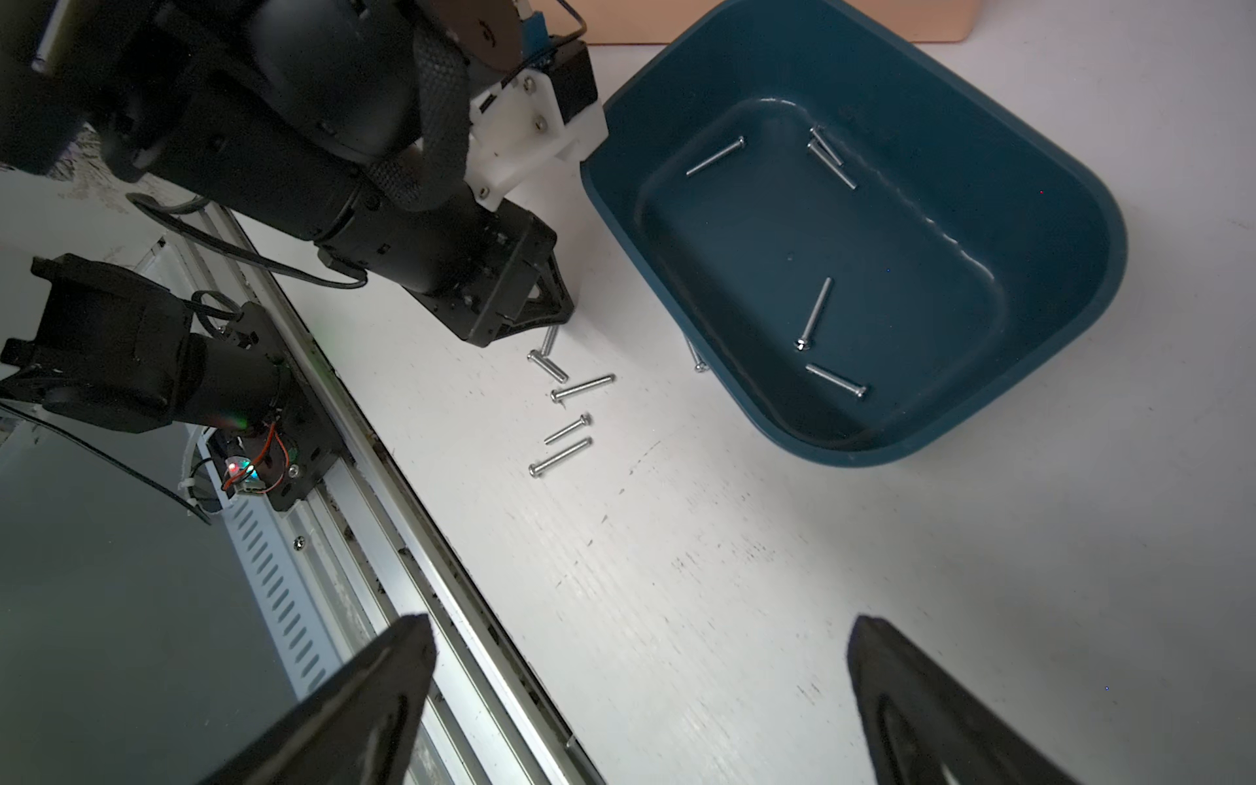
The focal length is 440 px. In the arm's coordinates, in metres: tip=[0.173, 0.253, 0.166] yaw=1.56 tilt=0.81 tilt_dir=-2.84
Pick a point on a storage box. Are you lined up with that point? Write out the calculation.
Storage box: at (1060, 226)
Where the gripper would land if lowered straight down: (719, 577)
Error right in the image ≈ 0.159 m
Error up in the image ≈ 0.143 m
Image right, in the arm's axes = (cos(yaw), sin(yaw)) = (cos(1.56), sin(1.56)) = (0.011, 1.000)
Image up, in the arm's axes = (-sin(yaw), cos(yaw)) = (-1.000, 0.011)
Move = error right × image right + error up × image up = 0.159 × (0.011, 1.000) + 0.143 × (-1.000, 0.011) = (-0.141, 0.161) m
Target = tip + move = (0.173, 0.253) + (-0.141, 0.161) = (0.032, 0.414) m
Distance to move = √((-0.141)² + 0.161²) = 0.214 m
Lined up (within 0.02 m)? 0.214 ≥ 0.02, so no
